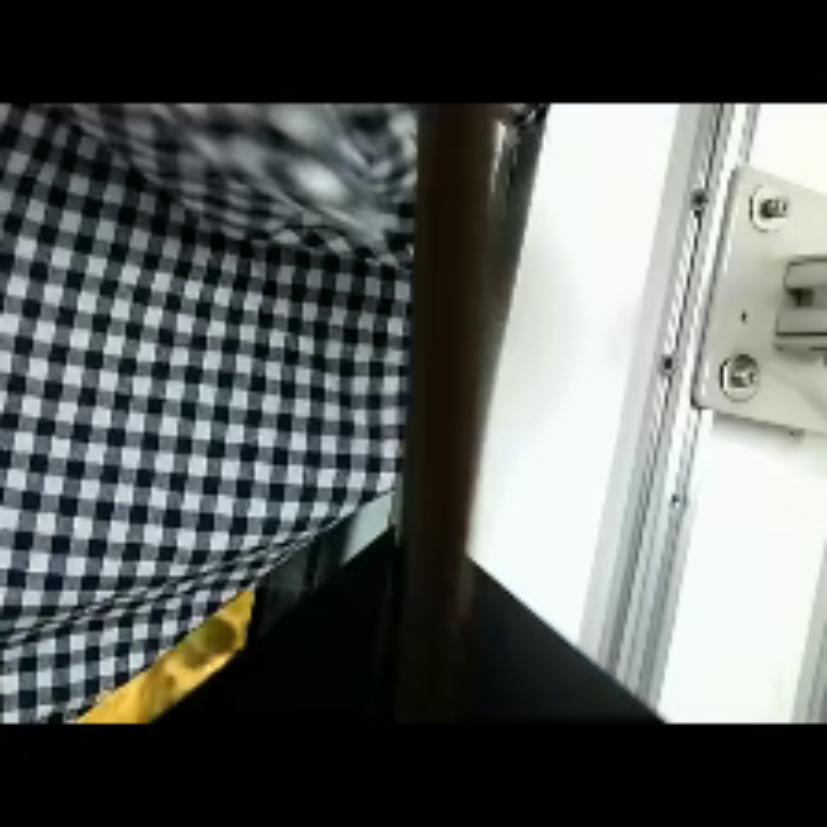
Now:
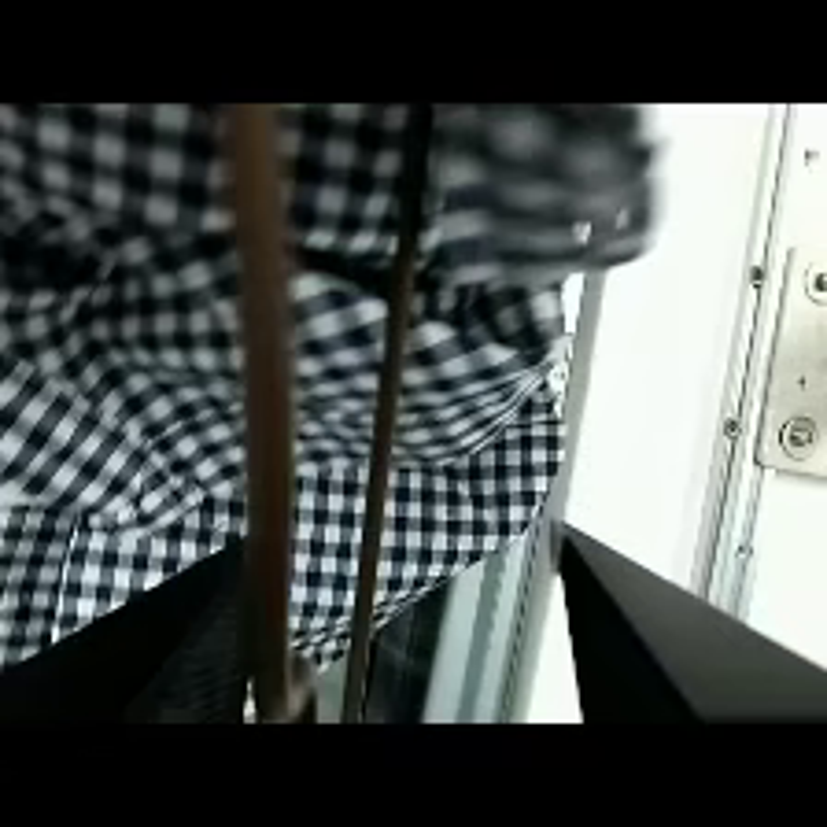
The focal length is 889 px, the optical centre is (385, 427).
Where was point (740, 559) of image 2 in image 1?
[674, 508]
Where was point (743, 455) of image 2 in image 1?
[679, 395]
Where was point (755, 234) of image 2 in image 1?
[697, 155]
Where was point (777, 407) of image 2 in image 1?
[716, 344]
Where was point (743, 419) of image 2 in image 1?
[680, 355]
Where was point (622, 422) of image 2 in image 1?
[548, 353]
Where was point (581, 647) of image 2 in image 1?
on the gripper
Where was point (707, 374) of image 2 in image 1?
[642, 306]
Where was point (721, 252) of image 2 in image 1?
[661, 174]
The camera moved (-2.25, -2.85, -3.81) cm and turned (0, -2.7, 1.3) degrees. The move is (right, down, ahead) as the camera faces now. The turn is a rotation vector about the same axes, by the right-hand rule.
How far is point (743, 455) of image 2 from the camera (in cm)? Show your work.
Same point in image 1: (679, 395)
Lens distortion: small
Without the rotation = (679, 395) rotated by (0, 2.7, -1.3) degrees = (725, 387)
Parallax in y = 387 - 455 = -68 px
Pixels from centre = 387 - 427 = -40 px
Depth = (focal length * move down - pixels from centre * move ahead) / parallax = (889 * (-2.85) - (-40) * (-3.81)) / (-68) = (-2533.65 - 152.4) / (-68) = -2686.05 / (-68) = 39.5 cm
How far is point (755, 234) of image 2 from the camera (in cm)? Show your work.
Same point in image 1: (697, 155)
Lens distortion: small
Without the rotation = (697, 155) rotated by (0, 2.7, -1.3) degrees = (738, 143)
Parallax in y = 143 - 234 = -91 px
Pixels from centre = 143 - 427 = -284 px
Depth = (focal length * move down - pixels from centre * move ahead) / parallax = (889 * (-2.85) - (-284) * (-3.81)) / (-91) = (-2533.65 - 1082.04) / (-91) = -3615.69 / (-91) = 39.7 cm
